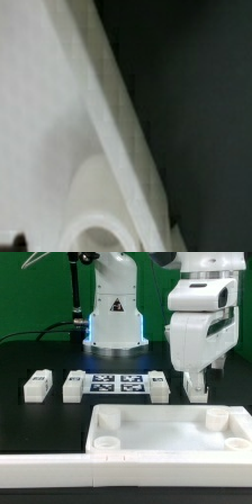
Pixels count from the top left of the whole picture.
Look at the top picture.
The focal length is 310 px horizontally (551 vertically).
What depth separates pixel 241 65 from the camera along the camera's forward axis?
5.14 inches

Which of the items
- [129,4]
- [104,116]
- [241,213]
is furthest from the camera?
[241,213]

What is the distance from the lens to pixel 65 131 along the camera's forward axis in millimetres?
135

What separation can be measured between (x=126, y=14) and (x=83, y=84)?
0.109ft

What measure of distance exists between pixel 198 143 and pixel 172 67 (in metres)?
0.024

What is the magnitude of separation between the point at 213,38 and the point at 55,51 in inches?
2.59

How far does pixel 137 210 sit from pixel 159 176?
0.031 meters

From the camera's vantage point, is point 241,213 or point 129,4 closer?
point 129,4

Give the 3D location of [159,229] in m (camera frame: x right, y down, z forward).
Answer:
(0.013, 0.023, 0.120)

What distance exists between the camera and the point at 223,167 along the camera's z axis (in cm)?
14.2

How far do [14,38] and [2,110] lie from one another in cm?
1.9

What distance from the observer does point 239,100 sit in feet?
0.441

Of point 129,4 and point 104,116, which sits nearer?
point 104,116

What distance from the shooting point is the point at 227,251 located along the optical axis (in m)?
0.153

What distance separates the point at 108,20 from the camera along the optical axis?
0.416ft

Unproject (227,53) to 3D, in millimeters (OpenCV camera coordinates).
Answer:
(43, -17, 129)

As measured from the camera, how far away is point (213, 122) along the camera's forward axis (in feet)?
0.449

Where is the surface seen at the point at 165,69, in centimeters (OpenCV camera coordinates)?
(1.7, -1.4, 13.1)

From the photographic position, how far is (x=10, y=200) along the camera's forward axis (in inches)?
5.65

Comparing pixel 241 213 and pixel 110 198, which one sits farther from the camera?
pixel 241 213

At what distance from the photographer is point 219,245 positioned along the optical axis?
0.500ft

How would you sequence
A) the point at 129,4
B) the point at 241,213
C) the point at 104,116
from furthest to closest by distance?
the point at 241,213 → the point at 129,4 → the point at 104,116

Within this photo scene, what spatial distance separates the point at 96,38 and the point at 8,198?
62 millimetres
